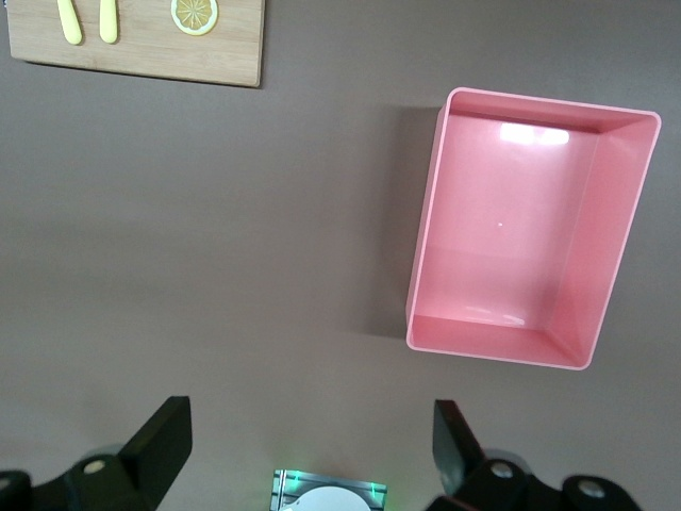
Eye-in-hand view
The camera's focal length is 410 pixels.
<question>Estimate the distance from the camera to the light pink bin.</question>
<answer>Approximately 567 millimeters.</answer>
